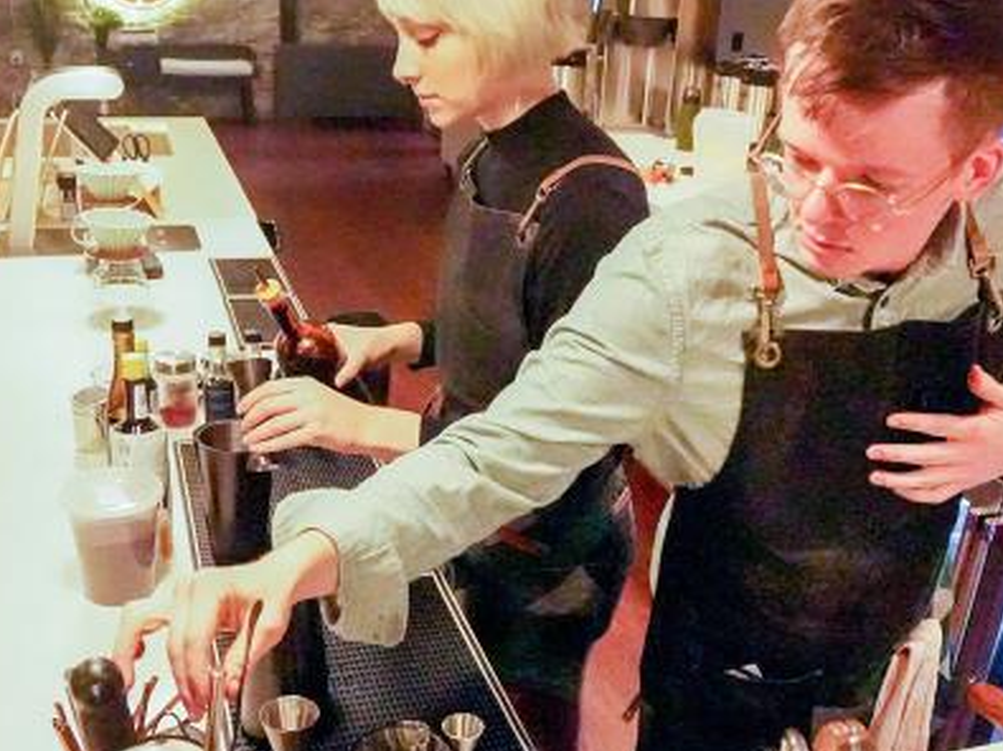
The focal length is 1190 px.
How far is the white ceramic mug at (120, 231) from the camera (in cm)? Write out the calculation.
Edge pixels: (77, 233), (150, 233)
True size ≈ 17.6 cm
Size in pixels = 150 - 77 = 73 px
Distance from the camera = focal length × true size / size in pixels = 1190 × 17.6 / 73 = 286.9 cm
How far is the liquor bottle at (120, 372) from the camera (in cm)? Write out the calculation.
Edge pixels: (126, 318), (120, 424)
True size ≈ 17.2 cm
Size in pixels = √((126 - 120)² + (424 - 318)²) = 106 px
Distance from the camera = focal length × true size / size in pixels = 1190 × 17.2 / 106 = 193.1 cm
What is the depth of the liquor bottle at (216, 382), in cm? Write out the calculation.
Edge pixels: (213, 330), (219, 421)
True size ≈ 15.4 cm
Size in pixels = √((219 - 213)² + (421 - 330)²) = 91 px
Distance from the camera = focal length × true size / size in pixels = 1190 × 15.4 / 91 = 201.4 cm
